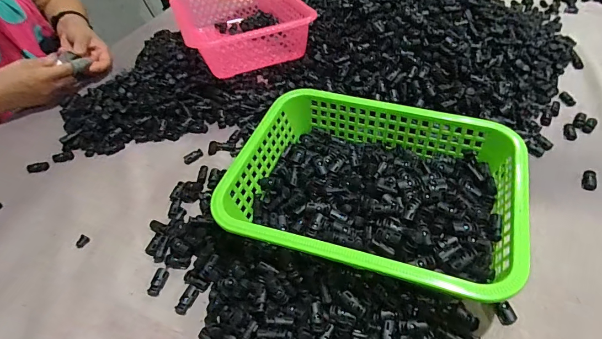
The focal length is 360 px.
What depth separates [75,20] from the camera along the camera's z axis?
76.1cm

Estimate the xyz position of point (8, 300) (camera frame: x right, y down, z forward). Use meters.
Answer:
(-0.308, 0.137, 0.406)

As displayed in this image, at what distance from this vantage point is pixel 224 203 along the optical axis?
0.377m

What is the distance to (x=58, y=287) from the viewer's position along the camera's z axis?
0.403m

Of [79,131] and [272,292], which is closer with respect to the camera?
[272,292]

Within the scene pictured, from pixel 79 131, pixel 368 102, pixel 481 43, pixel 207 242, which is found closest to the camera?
pixel 207 242

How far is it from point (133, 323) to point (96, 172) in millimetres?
252

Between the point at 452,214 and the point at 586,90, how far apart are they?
407mm

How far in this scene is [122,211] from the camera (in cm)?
47.2

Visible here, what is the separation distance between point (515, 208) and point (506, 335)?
0.387ft

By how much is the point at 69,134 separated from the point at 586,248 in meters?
0.716

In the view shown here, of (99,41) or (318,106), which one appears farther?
(99,41)

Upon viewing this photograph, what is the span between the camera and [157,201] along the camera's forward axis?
481mm

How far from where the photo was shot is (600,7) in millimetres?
789

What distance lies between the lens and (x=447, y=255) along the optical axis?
0.323 meters

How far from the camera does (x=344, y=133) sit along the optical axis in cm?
48.3

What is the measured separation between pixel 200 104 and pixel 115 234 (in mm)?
242

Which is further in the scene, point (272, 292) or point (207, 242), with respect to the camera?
point (207, 242)

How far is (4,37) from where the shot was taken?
71.7 cm

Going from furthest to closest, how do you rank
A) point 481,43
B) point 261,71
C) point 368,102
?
point 261,71 > point 481,43 > point 368,102

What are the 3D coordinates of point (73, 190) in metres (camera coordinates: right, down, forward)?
(-0.310, 0.027, 0.515)

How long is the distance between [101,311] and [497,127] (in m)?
0.467

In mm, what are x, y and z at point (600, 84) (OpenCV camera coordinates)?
(491, -140, 558)
